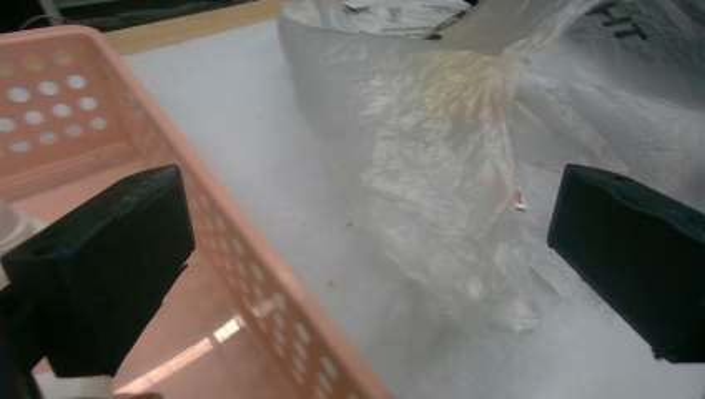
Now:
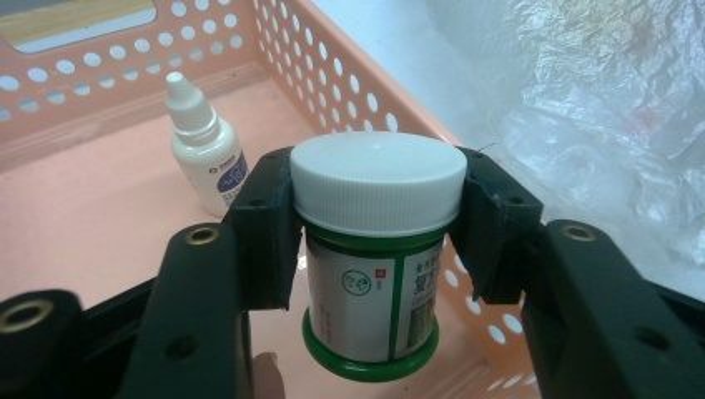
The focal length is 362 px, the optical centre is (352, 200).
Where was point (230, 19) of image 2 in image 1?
[87, 102]
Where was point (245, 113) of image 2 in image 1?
hidden
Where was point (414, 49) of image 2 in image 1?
[293, 123]
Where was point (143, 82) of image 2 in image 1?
out of view
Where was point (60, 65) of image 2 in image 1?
out of view
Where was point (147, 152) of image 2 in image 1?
out of view
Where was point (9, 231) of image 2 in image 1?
out of view
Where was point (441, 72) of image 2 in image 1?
[317, 146]
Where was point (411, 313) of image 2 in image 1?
moved
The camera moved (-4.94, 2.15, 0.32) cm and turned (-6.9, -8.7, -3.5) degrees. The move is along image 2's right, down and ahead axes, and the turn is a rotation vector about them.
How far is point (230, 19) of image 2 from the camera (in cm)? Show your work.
Match in image 1: (87, 102)
Lens distortion: small
Without the rotation = (87, 102) rotated by (6.9, 8.7, 3.5) degrees = (162, 51)
Parallax in x = 162 - 230 = -68 px
Pixels from centre = 162 - 352 = -190 px
Depth = (focal length × move right - pixels from centre × move ahead) / parallax = (362 × (-4.94) - (-190) × 0.32) / (-68) = (-1788.28 - (-60.8)) / (-68) = -1727.48 / (-68) = 25.4 cm
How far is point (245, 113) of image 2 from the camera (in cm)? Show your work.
Match in image 1: hidden, so can't triangulate
Depth ≈ 25.2 cm
